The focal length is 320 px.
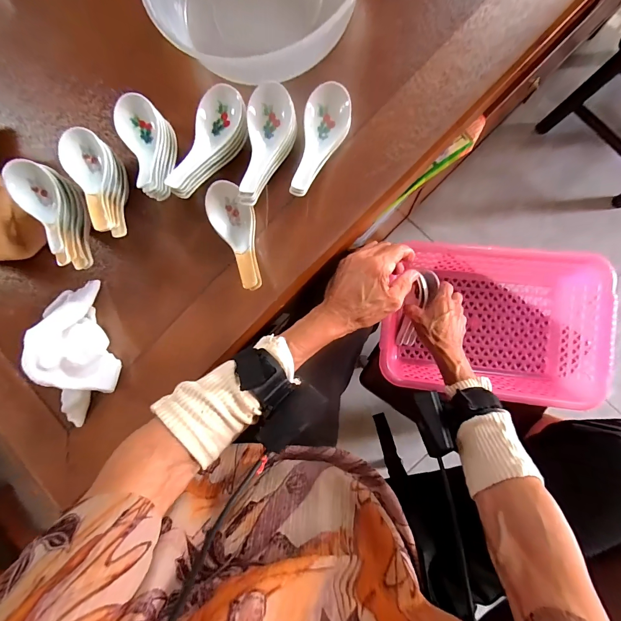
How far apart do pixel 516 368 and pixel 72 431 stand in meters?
0.641

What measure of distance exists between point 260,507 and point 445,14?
59.2cm

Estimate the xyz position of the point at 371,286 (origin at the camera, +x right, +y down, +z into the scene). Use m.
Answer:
(0.062, -0.024, 0.329)

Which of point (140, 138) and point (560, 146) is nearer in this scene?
point (140, 138)

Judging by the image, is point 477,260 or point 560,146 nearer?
point 477,260

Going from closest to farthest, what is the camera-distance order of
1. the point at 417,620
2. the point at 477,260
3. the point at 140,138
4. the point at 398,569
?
the point at 417,620 < the point at 398,569 < the point at 140,138 < the point at 477,260

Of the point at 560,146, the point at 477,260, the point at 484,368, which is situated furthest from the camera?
the point at 560,146

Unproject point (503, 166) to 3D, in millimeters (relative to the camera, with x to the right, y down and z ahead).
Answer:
(501, -373, 839)

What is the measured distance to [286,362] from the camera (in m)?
0.314

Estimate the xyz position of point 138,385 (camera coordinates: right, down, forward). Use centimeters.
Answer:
(-20.4, 8.9, 38.4)

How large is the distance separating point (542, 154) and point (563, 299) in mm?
487

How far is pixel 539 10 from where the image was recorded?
1.107 feet

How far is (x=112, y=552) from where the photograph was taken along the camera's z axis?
189mm

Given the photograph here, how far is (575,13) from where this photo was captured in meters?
0.333

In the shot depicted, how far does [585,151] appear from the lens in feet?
2.440

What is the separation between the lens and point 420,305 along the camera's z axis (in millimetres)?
525

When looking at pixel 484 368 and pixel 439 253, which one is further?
pixel 439 253

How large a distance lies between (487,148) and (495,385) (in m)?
0.674

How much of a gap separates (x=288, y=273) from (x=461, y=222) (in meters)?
0.600

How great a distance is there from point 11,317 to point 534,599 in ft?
1.994

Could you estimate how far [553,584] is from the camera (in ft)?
0.778

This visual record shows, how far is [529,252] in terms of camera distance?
577mm

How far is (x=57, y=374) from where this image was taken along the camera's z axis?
0.345 m
